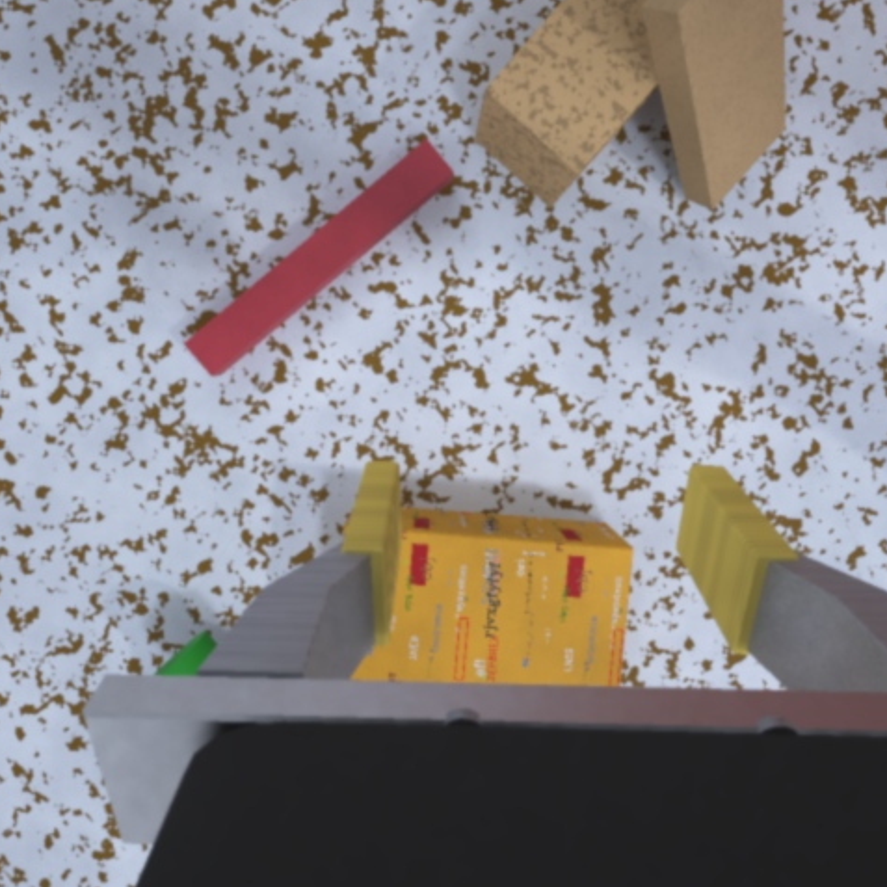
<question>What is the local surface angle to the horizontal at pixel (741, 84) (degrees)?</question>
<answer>50 degrees</answer>
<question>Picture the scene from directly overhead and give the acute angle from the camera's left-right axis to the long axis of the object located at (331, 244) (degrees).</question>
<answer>40 degrees</answer>
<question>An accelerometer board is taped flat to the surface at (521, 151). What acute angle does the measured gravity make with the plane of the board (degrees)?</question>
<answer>0 degrees</answer>
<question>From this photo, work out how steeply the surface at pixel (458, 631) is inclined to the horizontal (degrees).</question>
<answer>0 degrees</answer>
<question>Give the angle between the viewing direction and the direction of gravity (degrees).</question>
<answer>8 degrees</answer>
